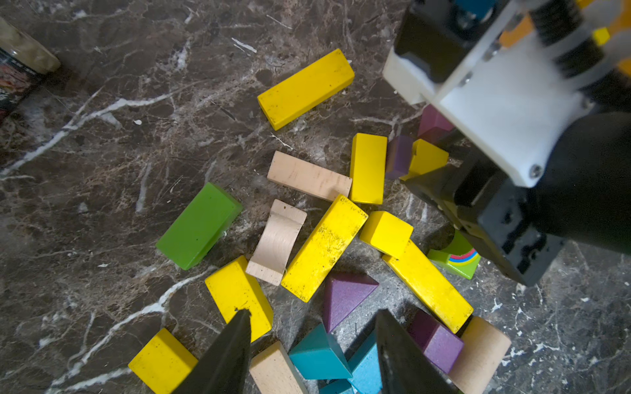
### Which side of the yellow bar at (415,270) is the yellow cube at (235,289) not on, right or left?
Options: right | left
right

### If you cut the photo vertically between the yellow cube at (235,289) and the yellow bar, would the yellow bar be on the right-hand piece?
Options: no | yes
yes

